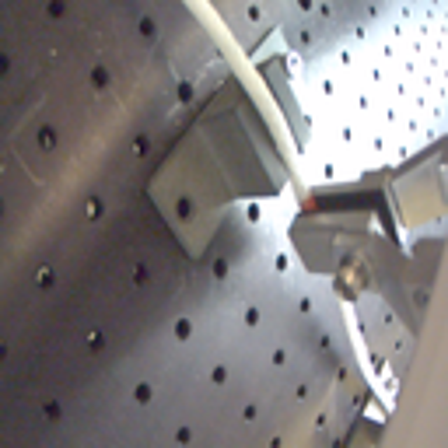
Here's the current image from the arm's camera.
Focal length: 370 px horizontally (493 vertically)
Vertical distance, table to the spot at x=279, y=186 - 29 mm.
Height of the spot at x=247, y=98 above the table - 29 mm.
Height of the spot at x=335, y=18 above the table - 0 mm.
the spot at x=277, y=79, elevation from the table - 29 mm.
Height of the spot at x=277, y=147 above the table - 29 mm.
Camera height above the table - 125 mm.
